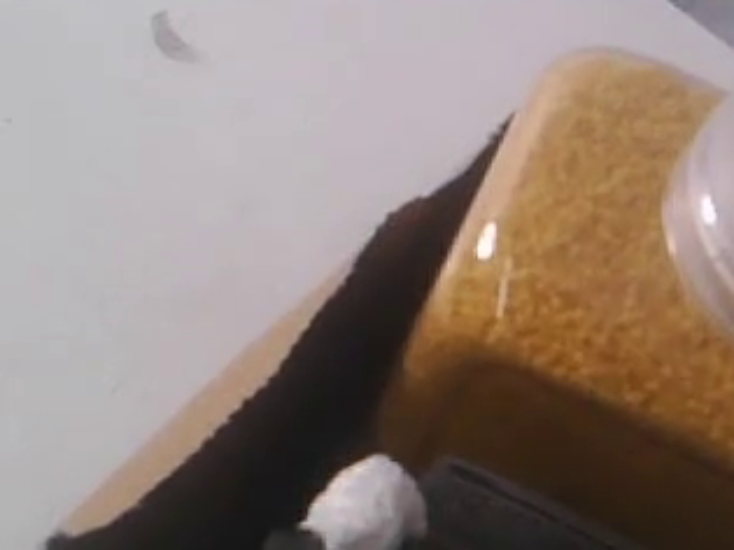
Measure the straight-line distance from the spot at column 334, row 3 to the spot at column 178, row 22. Report lengths in centimeters. No need to be exact. 7 centimetres
Measure the straight-line distance from the spot at column 728, row 255 to the spot at column 201, row 250. Report lengths in centimeters. No need to be exact. 35 centimetres
Measure the straight-line distance from the spot at column 73, row 241 to the spot at column 600, row 178. Report lengths in centimeters. No need to be exact. 34 centimetres
Is the spot at column 73, row 241 nearer to the camera than the spot at column 334, row 3, or the other way round? The spot at column 73, row 241
